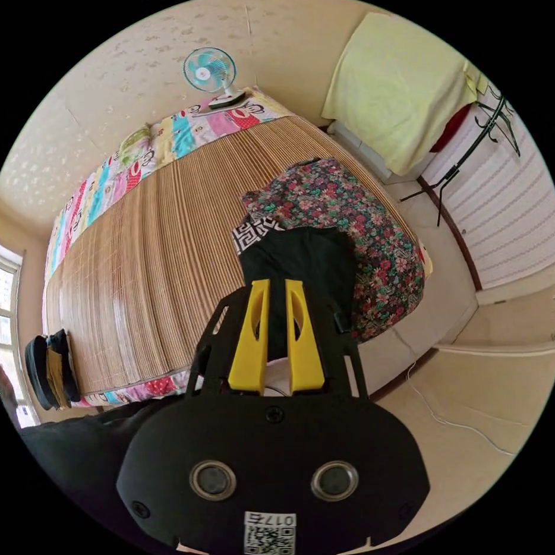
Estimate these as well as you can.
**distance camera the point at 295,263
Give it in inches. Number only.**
15.9

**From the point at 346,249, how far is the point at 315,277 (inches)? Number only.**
4.3

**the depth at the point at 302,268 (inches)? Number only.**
15.6

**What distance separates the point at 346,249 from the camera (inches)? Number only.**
15.4

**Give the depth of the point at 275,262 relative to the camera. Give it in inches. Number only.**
16.5

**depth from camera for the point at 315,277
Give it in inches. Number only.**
14.8

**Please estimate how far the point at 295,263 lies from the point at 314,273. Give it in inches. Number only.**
2.1

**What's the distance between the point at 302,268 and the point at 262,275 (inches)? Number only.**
3.9

